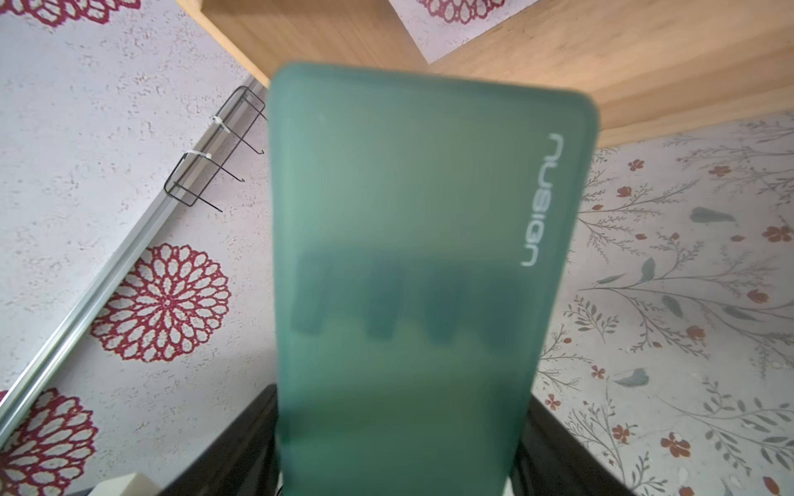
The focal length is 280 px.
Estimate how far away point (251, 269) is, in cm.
62.1
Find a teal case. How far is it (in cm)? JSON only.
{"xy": [428, 174], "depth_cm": 6.1}
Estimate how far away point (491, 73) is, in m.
0.282
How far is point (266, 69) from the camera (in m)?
0.246
